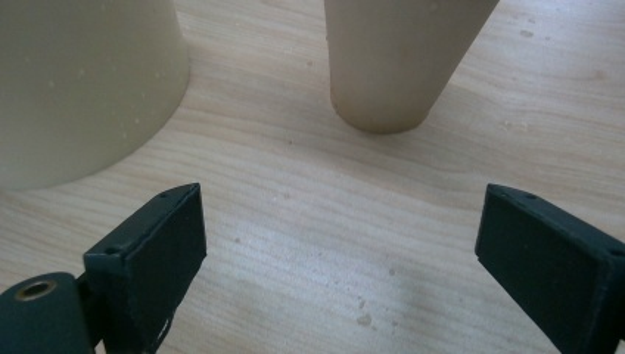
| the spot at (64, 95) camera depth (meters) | 0.120 |
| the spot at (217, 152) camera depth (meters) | 0.159 |
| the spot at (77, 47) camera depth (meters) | 0.114 |
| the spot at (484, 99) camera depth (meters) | 0.175 |
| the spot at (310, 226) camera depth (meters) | 0.140 |
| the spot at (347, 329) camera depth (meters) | 0.120 |
